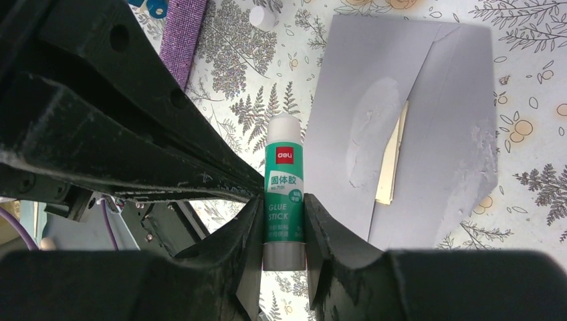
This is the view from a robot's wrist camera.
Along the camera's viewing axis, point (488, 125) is 217 millimetres out.
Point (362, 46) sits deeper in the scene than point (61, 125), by 190 millimetres.
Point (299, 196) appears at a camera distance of 137 millimetres.
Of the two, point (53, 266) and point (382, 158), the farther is point (382, 158).
